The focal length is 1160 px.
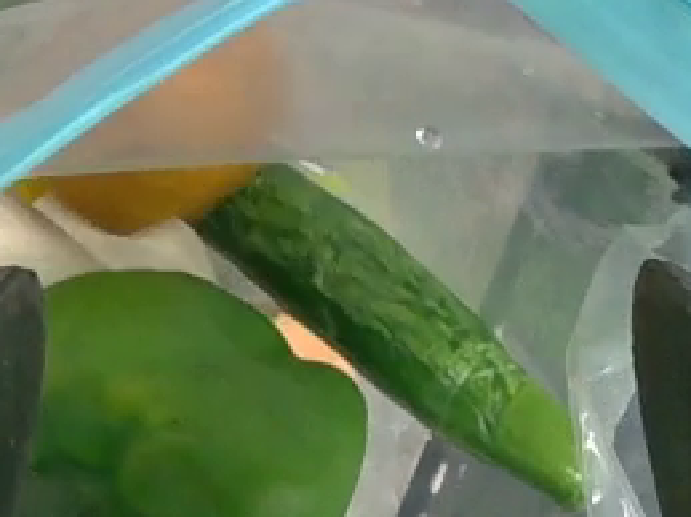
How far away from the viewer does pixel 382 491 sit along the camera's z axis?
15.21 inches

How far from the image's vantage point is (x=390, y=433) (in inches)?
15.38

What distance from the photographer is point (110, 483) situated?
0.526ft

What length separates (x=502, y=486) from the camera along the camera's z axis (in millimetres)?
413

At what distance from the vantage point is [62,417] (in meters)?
0.161
